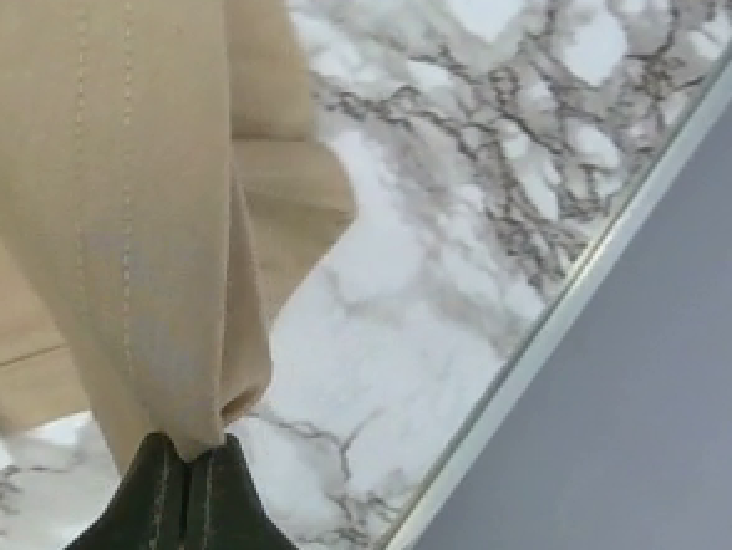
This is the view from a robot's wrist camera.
Does the spot at pixel (x=220, y=332) lie beyond 6.4 centimetres of the camera?
Answer:
yes
Give me the range from the camera to the spot at pixel (x=479, y=46). Measure in cm. Just the number.
Answer:
29.6
how far away is the spot at pixel (x=486, y=182) from the camera in this shot
Measure in cm. Just the number.
Answer:
31.4
